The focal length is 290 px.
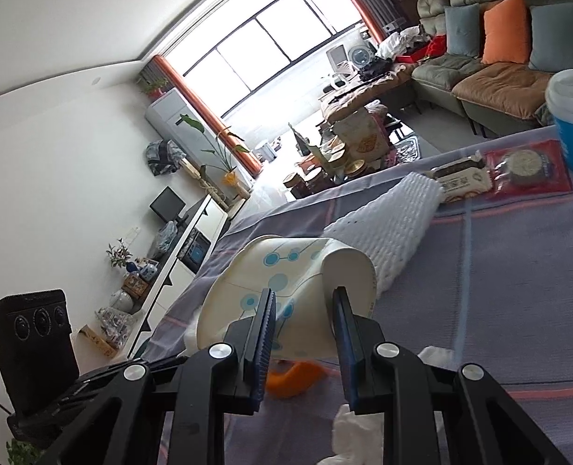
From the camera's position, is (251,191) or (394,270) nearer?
(394,270)

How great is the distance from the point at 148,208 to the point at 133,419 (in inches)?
117.37

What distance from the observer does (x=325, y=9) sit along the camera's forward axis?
351.7cm

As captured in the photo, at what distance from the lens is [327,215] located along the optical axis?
353 mm

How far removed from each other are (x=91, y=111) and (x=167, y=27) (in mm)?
1393

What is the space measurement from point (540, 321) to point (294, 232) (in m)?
0.303

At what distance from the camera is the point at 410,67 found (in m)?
1.839

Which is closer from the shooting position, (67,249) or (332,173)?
(332,173)

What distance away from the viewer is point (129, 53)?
2569 millimetres

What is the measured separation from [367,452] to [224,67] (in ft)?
16.919

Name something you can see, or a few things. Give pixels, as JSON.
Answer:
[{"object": "crushed white paper cup", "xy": [279, 290]}]

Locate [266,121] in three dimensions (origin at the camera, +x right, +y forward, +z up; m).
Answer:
(-0.350, 4.642, 1.894)

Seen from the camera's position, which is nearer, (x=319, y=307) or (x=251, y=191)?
(x=319, y=307)

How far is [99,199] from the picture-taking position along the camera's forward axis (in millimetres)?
2198

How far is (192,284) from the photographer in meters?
0.468

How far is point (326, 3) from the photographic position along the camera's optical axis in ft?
11.288

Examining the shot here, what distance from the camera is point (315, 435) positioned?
15.9 cm

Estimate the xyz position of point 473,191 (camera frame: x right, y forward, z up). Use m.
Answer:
(0.167, 0.216, 0.036)
